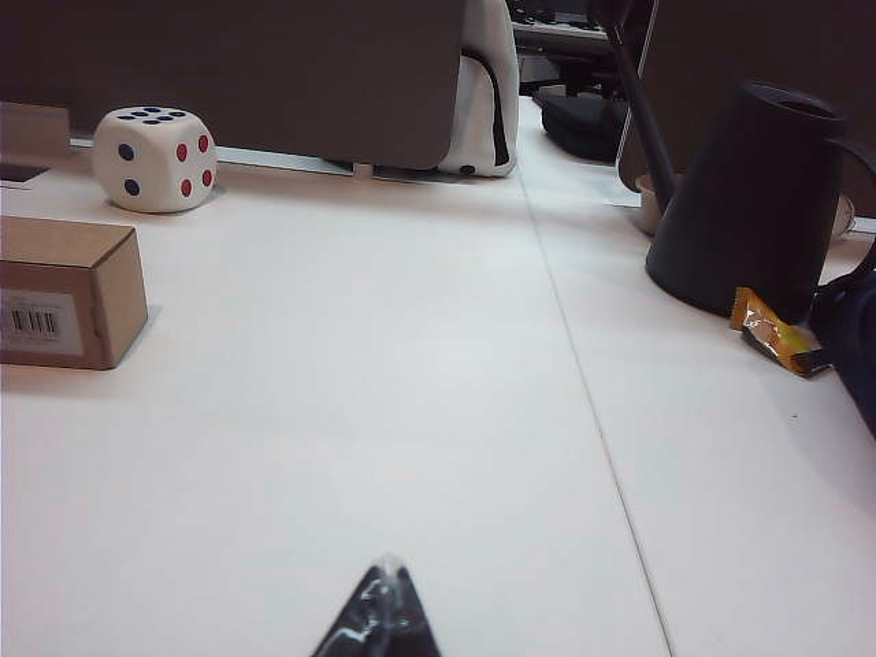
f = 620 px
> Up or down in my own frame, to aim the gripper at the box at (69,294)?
Down.
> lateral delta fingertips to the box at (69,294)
Left: 20.8 cm.
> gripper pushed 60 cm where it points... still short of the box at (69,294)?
No.
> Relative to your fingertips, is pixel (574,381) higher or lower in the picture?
Higher.
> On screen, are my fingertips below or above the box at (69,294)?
Below.
